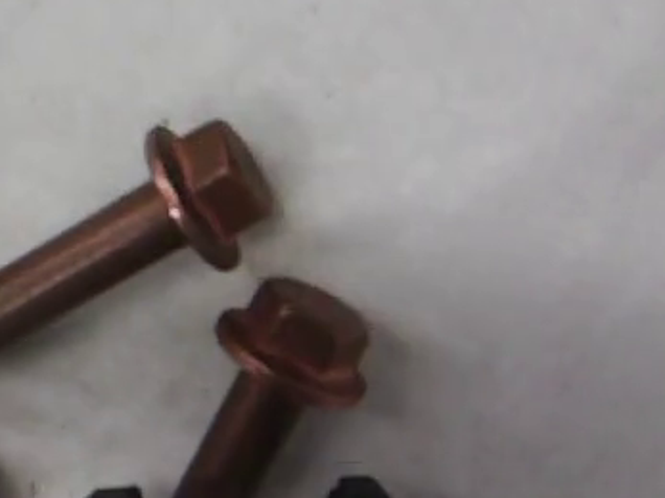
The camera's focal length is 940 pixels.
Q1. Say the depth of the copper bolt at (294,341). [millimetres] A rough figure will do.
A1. 113

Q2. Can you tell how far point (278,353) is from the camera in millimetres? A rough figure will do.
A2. 113

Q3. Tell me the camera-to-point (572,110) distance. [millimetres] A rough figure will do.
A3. 118

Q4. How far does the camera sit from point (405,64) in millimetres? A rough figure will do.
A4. 117

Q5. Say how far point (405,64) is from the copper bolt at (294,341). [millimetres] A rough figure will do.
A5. 36

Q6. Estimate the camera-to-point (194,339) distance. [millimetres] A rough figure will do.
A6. 121

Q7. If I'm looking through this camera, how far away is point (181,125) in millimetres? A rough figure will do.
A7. 117

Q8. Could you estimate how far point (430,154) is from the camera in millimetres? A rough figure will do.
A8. 118

